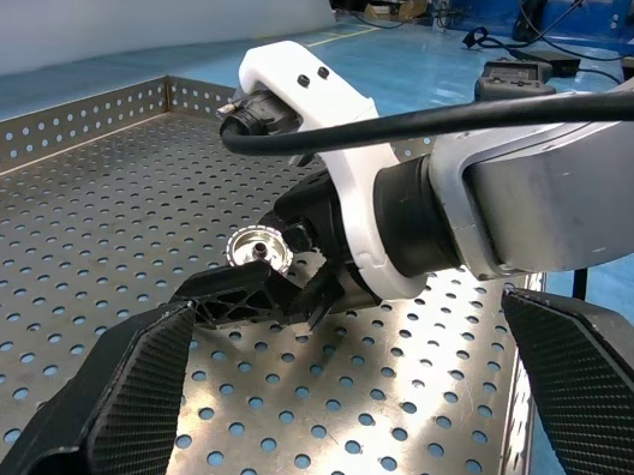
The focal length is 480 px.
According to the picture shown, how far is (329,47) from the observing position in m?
0.868

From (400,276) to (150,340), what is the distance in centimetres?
11.8

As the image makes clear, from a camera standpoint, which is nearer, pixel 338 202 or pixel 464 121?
pixel 464 121

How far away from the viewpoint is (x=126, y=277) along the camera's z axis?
25.9 centimetres

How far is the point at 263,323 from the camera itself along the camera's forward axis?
0.775ft

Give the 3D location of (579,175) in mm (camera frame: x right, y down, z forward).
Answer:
(74, -17, 135)

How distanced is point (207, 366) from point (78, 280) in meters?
0.098

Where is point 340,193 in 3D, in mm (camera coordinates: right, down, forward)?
(8, -16, 174)

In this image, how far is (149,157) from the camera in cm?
39.7

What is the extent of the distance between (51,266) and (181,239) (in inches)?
2.97

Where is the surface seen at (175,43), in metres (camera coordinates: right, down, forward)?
(-0.236, -0.324, 0.787)

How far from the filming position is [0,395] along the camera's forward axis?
0.186m

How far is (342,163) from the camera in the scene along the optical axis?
0.170 m

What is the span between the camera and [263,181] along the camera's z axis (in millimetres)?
375

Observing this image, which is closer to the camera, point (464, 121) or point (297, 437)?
point (464, 121)

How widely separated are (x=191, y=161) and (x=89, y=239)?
0.134m

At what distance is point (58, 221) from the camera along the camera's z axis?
11.85 inches

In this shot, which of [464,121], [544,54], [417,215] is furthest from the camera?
[544,54]

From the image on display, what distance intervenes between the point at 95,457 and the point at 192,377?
149mm

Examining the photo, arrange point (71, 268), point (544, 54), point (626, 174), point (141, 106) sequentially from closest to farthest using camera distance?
point (626, 174) → point (71, 268) → point (141, 106) → point (544, 54)

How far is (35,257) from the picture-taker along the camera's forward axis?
10.49 inches

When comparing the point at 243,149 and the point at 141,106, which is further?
the point at 141,106

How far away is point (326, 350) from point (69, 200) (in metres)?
0.217
